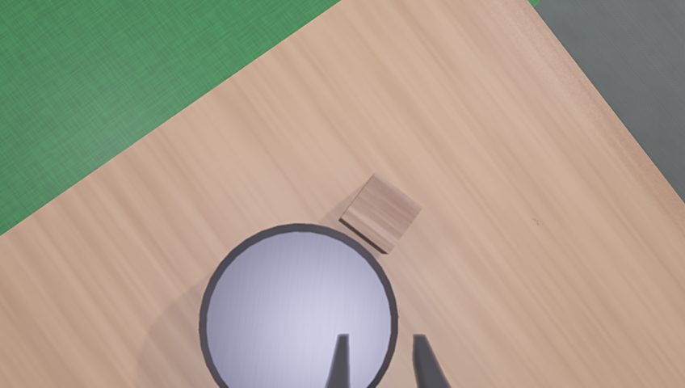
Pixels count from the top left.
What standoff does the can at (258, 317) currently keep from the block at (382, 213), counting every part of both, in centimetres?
0.4
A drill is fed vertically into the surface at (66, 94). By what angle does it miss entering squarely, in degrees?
0
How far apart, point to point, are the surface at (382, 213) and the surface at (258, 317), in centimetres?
7.1
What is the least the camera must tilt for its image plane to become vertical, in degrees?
83
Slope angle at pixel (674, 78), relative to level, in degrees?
90
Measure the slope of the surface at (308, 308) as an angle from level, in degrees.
0
